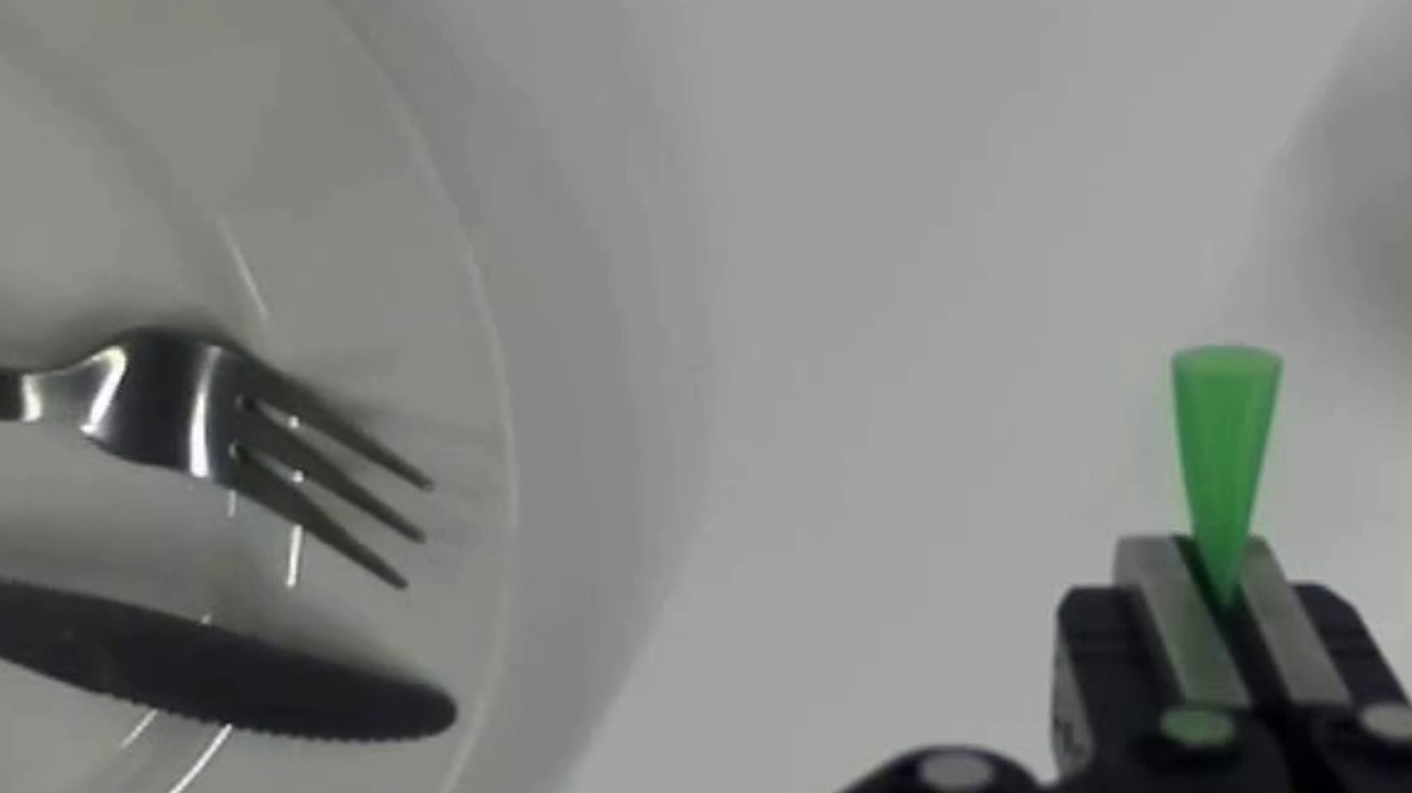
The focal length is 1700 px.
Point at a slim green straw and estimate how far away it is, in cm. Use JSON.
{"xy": [1224, 374], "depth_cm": 15.5}
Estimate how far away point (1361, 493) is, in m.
0.32
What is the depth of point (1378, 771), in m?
0.12
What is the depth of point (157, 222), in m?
0.26
